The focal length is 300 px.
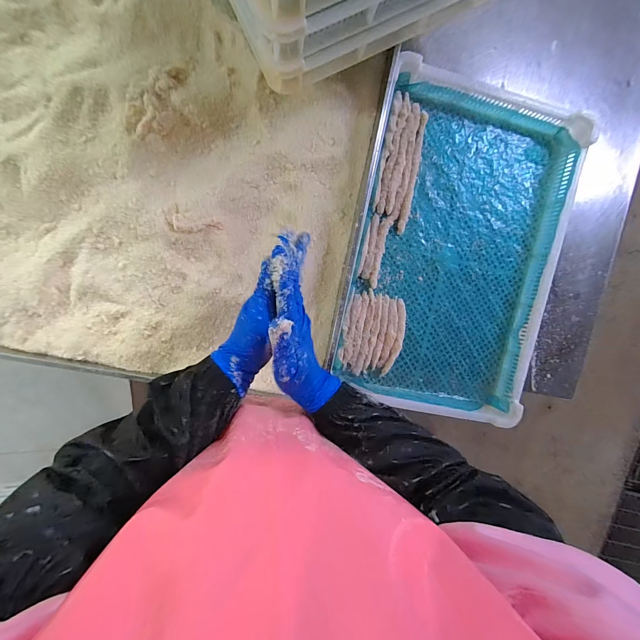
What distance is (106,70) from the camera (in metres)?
0.478

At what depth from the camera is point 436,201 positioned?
58.1 centimetres

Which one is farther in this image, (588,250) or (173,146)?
(588,250)

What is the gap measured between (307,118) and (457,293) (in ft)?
1.402

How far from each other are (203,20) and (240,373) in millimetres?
599

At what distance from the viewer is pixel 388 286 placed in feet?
1.917

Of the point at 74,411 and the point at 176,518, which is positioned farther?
the point at 74,411

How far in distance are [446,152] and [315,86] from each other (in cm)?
26.7

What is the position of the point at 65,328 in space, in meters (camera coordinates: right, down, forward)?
(-0.412, 0.014, 0.491)

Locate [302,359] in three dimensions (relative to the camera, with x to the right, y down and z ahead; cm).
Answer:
(-1.9, 4.2, 33.0)

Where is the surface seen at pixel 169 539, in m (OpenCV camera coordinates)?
(-0.096, 0.140, 0.194)

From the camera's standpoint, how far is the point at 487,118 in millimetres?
579

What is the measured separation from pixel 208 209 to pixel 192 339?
0.726 feet

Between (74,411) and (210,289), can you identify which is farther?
(74,411)

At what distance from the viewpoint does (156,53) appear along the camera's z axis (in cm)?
50.1

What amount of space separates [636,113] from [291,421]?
0.920 m

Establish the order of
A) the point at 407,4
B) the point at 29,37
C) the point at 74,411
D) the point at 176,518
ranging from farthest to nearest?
the point at 74,411 > the point at 29,37 > the point at 407,4 > the point at 176,518

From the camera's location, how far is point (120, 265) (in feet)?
1.652

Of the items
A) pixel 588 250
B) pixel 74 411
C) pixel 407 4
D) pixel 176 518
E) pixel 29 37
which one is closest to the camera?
pixel 176 518

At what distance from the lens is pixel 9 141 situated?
47.2 cm

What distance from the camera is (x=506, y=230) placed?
60.0cm

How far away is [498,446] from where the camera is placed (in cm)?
184.4

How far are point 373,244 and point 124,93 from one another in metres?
0.466
